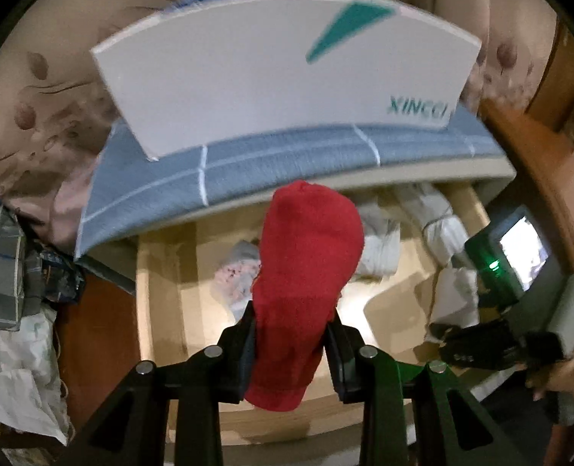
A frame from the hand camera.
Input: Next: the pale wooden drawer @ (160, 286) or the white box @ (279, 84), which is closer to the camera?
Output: The white box
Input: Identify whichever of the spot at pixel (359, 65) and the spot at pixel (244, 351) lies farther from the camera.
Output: The spot at pixel (359, 65)
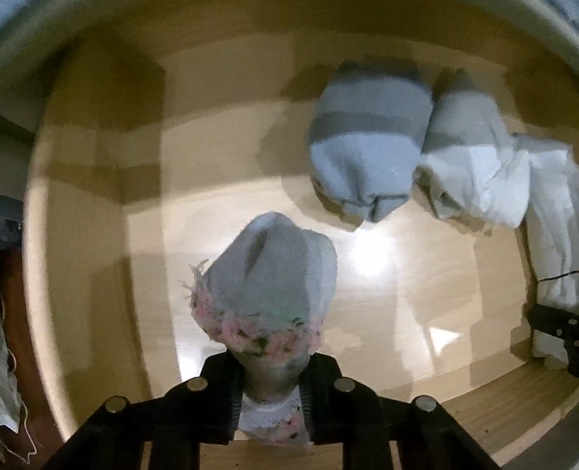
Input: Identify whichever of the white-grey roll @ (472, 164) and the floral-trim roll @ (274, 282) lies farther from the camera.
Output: The white-grey roll
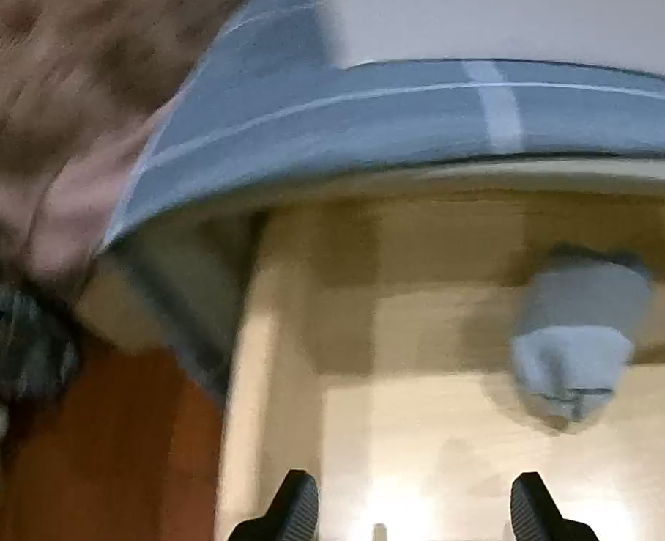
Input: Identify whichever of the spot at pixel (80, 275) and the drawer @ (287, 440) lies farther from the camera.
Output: The spot at pixel (80, 275)
